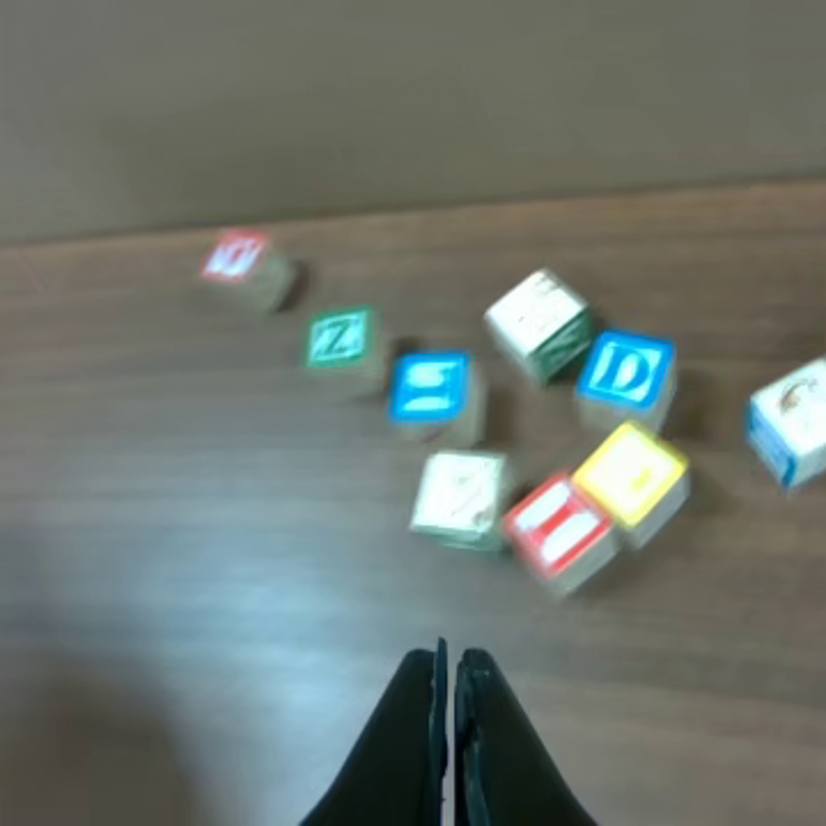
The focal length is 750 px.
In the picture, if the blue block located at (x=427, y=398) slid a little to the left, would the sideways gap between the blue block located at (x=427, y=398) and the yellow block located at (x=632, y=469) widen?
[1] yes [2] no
1

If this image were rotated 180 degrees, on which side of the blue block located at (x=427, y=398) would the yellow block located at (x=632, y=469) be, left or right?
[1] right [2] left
2

